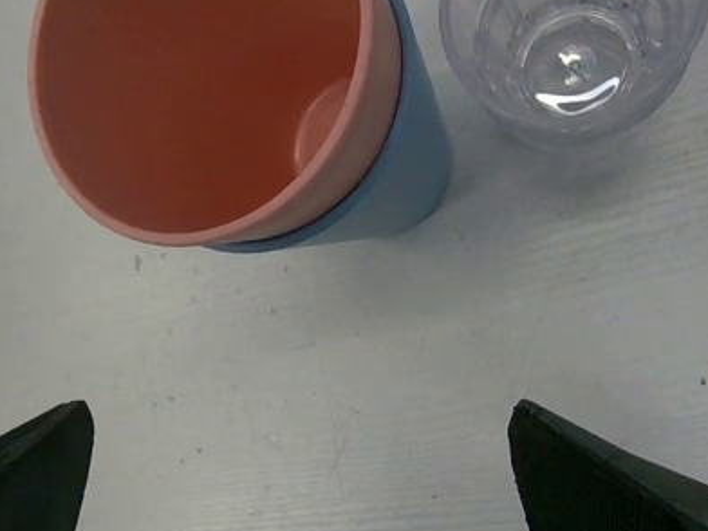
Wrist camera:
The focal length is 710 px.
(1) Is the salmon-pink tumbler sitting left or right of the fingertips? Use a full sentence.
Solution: The salmon-pink tumbler is positioned to the gripper's left.
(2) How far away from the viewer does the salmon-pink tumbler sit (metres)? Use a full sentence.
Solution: Measured from the camera, the salmon-pink tumbler is 0.220 metres away.
